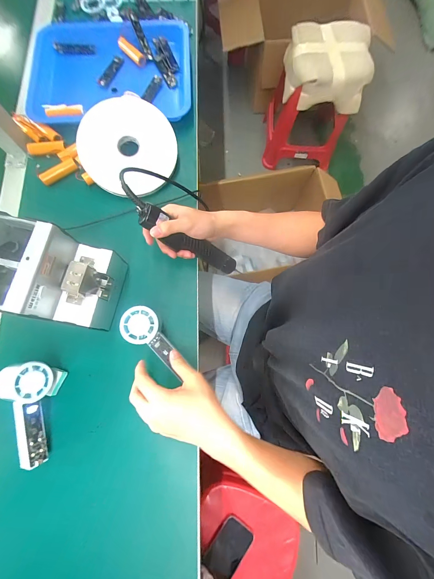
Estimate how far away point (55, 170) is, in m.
0.49
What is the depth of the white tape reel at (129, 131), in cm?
47.7
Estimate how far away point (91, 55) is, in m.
0.53
